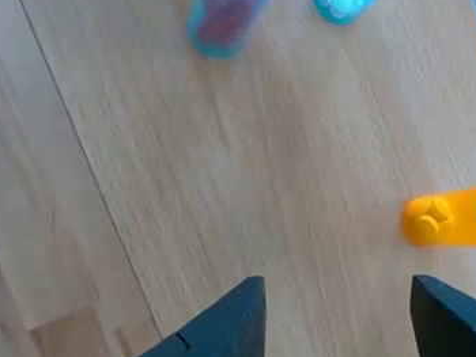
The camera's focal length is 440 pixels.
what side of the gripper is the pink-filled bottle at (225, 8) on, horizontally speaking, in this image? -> left
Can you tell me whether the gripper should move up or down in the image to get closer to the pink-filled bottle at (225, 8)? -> up
